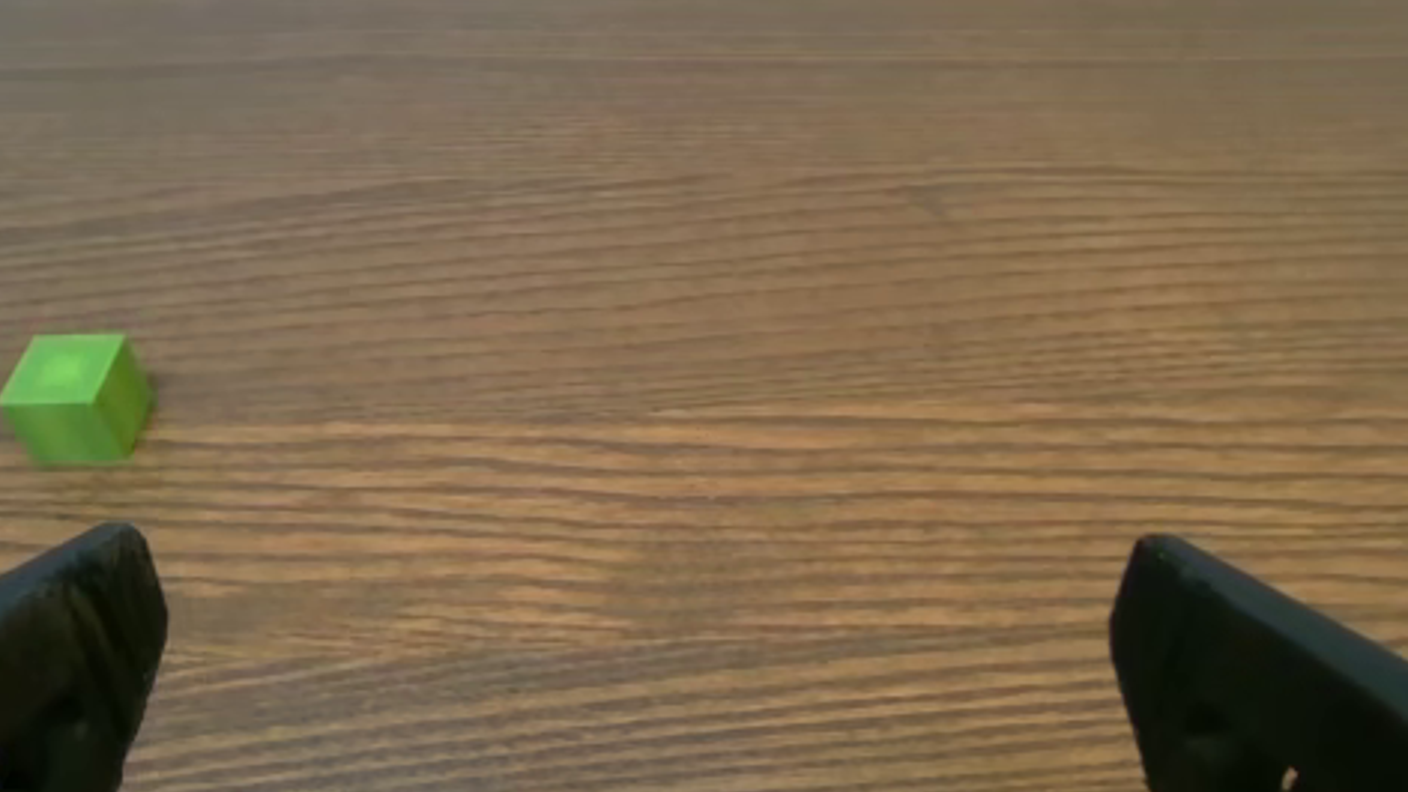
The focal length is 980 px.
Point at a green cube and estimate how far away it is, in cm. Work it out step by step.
Location: (73, 396)
Opposite edges: (74, 336), (74, 464)
Size in pixels = 464 - 336 = 128 px
Physical size ≈ 3.7 cm
Depth = focal length * physical size / size in pixels = 980 * 3.7 / 128 = 28.3 cm
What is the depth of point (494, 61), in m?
0.456
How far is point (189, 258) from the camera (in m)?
0.346
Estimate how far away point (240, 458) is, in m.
0.278
